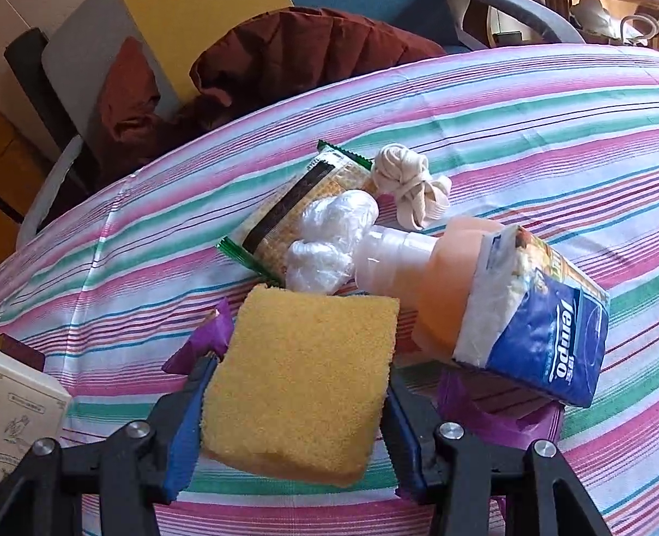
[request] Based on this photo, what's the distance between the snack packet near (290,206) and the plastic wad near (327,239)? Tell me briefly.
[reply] Roughly 49 mm in a straight line.
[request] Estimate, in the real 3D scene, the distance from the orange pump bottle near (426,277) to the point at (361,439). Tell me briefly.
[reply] approx 80 mm
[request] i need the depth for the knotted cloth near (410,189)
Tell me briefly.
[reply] Its depth is about 191 mm.
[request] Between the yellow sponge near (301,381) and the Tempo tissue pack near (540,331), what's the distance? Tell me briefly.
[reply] Around 83 mm, point to point.
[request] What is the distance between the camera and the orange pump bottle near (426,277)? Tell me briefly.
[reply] That's 147 mm.
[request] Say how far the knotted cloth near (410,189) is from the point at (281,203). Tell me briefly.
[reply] Straight line: 79 mm.
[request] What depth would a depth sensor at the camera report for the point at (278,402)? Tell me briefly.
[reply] Roughly 96 mm from the viewpoint.
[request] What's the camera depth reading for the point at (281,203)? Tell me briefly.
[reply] The point at (281,203) sits about 204 mm away.
